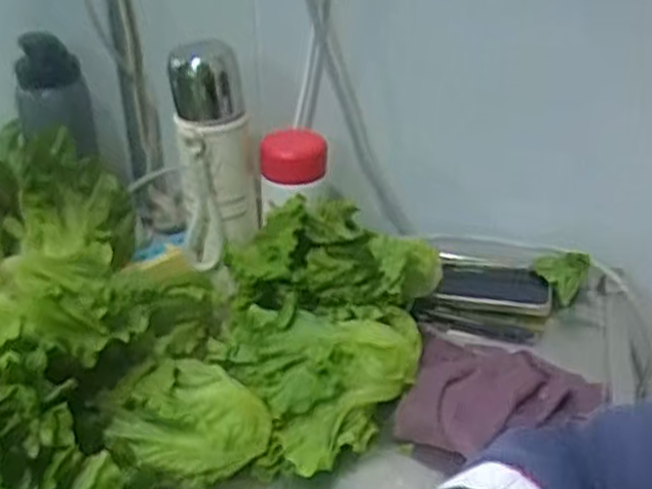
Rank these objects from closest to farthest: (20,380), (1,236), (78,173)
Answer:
(20,380) < (1,236) < (78,173)

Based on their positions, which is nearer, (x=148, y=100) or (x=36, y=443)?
(x=36, y=443)

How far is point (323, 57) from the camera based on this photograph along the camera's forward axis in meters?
0.834

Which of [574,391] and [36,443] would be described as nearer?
[36,443]

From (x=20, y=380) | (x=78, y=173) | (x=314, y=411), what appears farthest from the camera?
(x=78, y=173)

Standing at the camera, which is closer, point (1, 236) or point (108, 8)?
point (1, 236)

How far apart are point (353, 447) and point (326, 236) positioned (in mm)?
195

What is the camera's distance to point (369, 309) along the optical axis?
2.345 ft

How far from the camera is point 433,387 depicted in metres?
0.679

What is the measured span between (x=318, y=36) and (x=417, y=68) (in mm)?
109

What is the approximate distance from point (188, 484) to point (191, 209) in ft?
0.953

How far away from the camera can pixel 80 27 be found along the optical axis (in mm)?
849

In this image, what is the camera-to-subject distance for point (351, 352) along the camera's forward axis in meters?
0.677

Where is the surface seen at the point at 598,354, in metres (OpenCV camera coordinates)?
(0.287, 0.116, 0.869)

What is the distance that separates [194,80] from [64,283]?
0.238 metres

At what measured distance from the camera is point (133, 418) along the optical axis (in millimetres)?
603

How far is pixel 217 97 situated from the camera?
75.4cm

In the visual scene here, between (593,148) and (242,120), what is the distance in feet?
1.075

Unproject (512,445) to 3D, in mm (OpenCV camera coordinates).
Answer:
(72, 77, 315)

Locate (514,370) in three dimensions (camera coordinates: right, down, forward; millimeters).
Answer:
(159, 106, 695)

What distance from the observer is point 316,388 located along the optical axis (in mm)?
648

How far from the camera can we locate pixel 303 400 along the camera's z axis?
2.140 feet

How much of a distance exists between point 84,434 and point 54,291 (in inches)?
4.11
